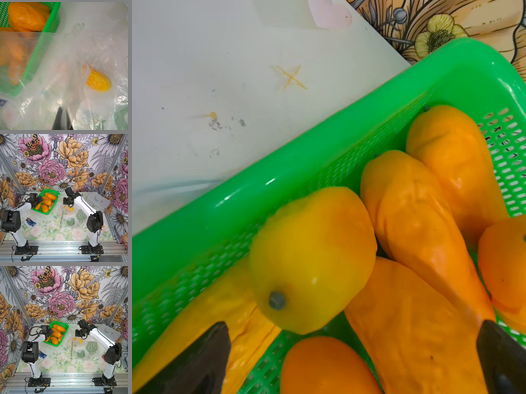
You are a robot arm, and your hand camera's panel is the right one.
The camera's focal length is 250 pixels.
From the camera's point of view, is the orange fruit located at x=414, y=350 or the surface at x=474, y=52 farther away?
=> the surface at x=474, y=52
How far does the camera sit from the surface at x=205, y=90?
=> around 20.1 centimeters
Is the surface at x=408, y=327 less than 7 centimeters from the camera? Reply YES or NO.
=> NO
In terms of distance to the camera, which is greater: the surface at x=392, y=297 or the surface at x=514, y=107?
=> the surface at x=514, y=107
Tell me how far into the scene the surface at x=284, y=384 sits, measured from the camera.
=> around 14.7 centimeters
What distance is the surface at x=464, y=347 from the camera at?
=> around 12.8 centimeters
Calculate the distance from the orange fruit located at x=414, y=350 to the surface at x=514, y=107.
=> around 19.9 centimeters
